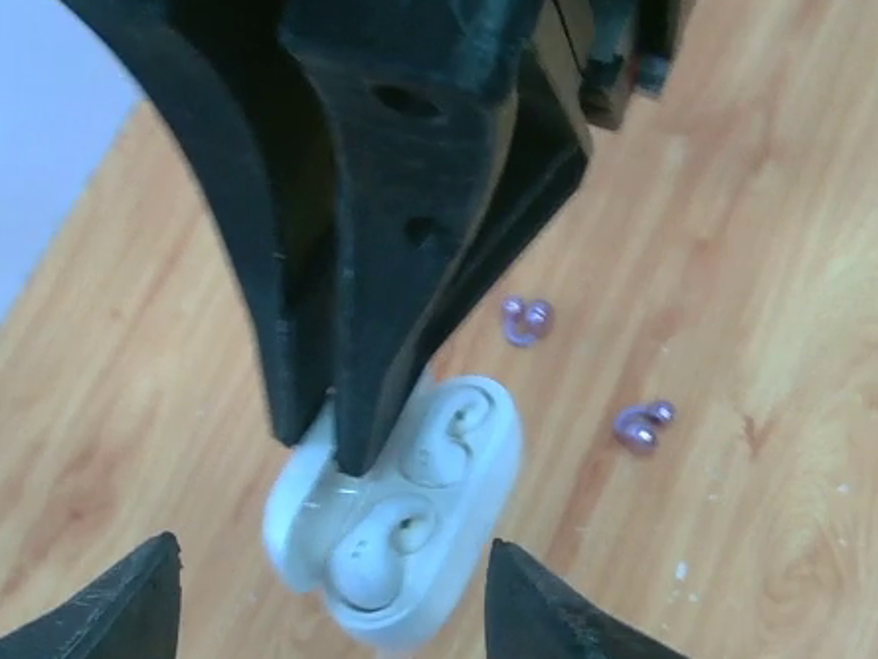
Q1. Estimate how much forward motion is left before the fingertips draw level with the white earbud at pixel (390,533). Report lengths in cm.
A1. ~1.7 centimetres.

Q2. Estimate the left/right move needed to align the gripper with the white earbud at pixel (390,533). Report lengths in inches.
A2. 0.5 inches to the right.

